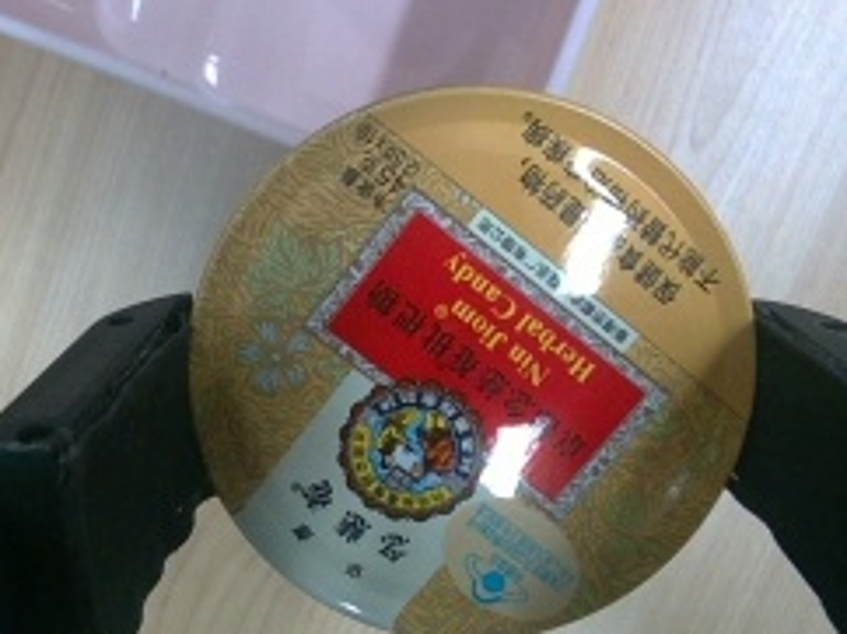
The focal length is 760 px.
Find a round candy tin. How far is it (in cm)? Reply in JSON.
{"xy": [474, 355], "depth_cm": 8.8}
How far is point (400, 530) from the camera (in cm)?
9.2
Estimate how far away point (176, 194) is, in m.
0.262
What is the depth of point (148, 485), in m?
0.081
